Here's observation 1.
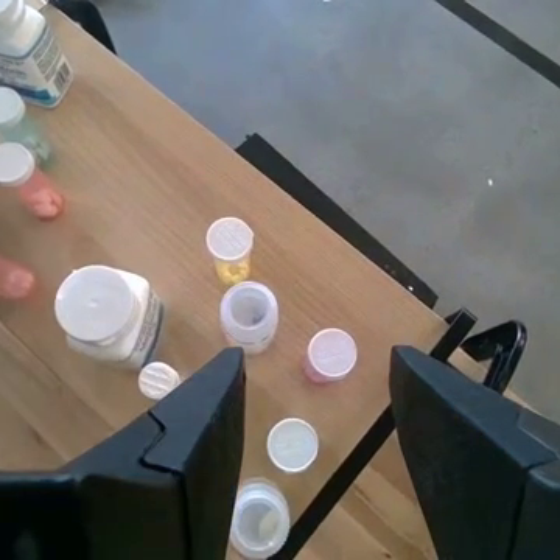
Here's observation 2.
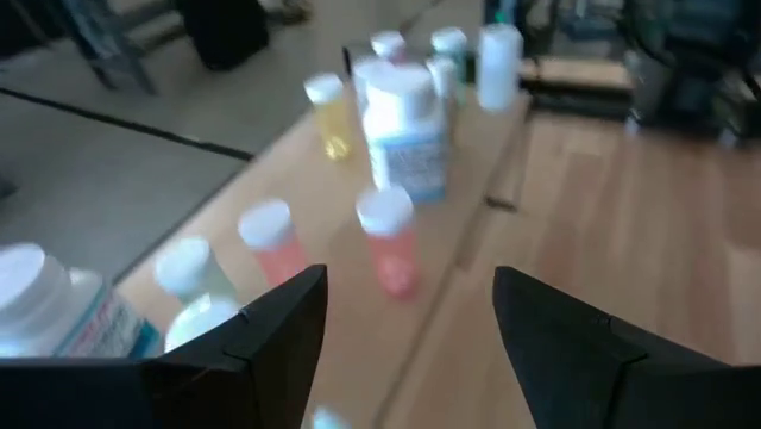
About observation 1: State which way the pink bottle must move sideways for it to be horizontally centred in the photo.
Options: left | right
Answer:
right
